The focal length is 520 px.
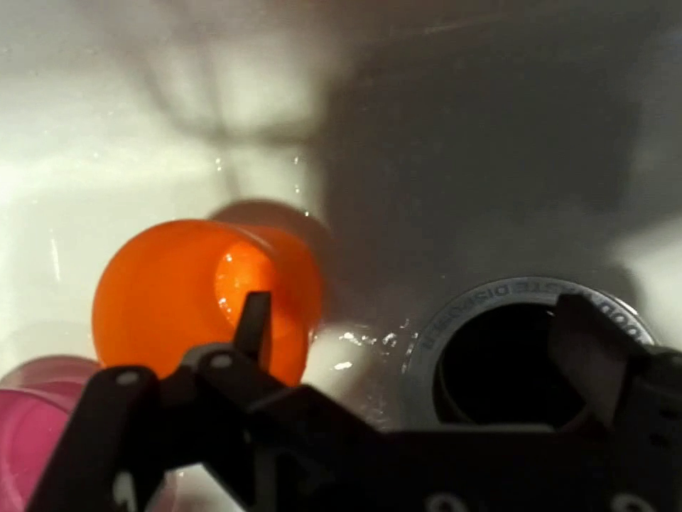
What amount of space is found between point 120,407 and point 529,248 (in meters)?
0.19

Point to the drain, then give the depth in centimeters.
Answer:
(496, 355), 24.9 centimeters

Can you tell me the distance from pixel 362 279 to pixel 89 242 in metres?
0.14

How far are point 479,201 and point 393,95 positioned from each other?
2.42 inches

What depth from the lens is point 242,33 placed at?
24.0 cm

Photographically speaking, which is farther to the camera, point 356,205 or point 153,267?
point 356,205

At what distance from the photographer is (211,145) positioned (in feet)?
0.82

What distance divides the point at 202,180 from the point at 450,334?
141 mm

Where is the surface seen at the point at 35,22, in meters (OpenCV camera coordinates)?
(-0.151, -0.115, 0.250)

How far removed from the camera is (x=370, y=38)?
0.23m

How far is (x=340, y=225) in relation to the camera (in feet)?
0.82

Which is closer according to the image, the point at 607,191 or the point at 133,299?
the point at 133,299

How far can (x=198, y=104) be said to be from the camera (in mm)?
248

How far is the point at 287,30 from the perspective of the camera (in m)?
0.24

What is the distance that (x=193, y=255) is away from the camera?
0.23 m

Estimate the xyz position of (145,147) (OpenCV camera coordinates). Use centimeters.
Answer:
(-9.7, -5.4, 25.5)

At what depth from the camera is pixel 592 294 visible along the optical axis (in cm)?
23.5

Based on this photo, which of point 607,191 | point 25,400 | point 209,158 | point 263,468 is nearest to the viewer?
point 263,468
